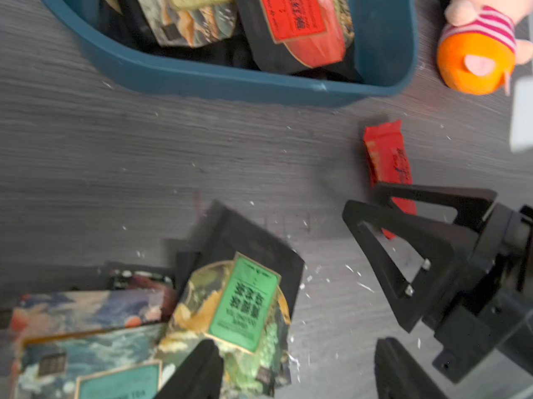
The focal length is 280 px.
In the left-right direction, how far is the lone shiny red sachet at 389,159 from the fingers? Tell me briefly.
0.099 m right to line up with the lone shiny red sachet at 389,159.
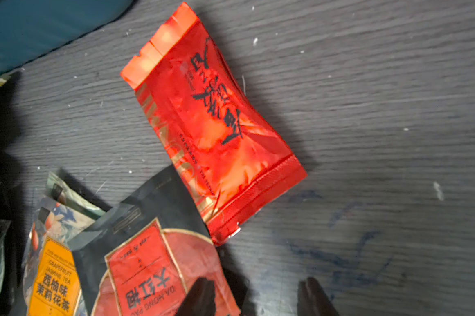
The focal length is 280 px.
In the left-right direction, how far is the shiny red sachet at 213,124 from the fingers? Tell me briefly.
0.024 m left to line up with the shiny red sachet at 213,124.
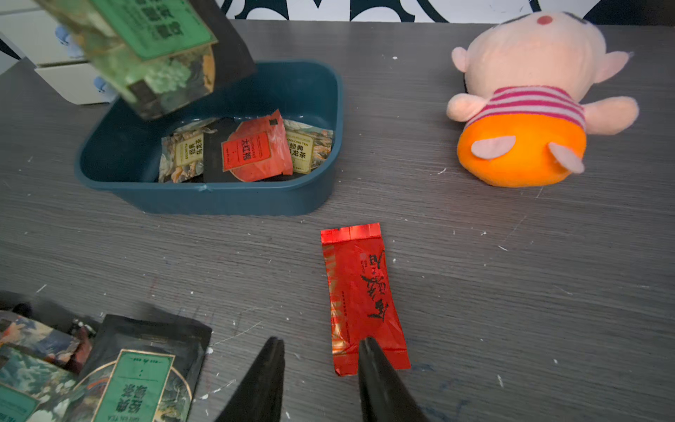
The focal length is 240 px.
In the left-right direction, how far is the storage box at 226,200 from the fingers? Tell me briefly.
0.088 m left to line up with the storage box at 226,200.
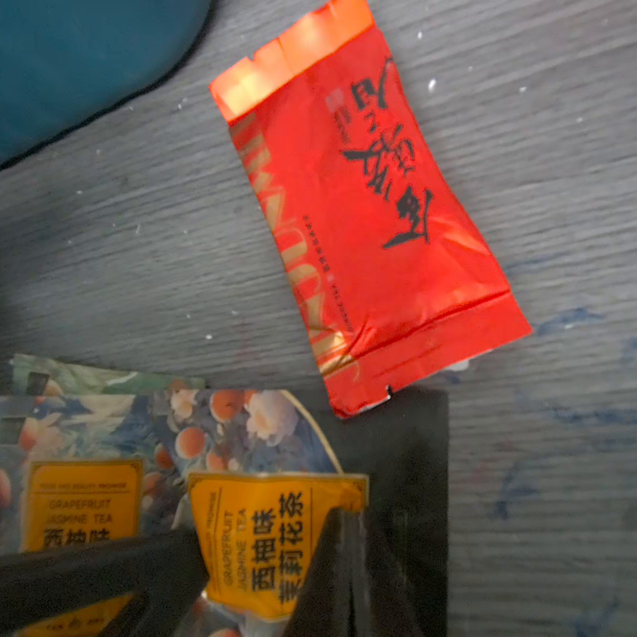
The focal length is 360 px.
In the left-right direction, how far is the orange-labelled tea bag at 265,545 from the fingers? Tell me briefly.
0.025 m left to line up with the orange-labelled tea bag at 265,545.
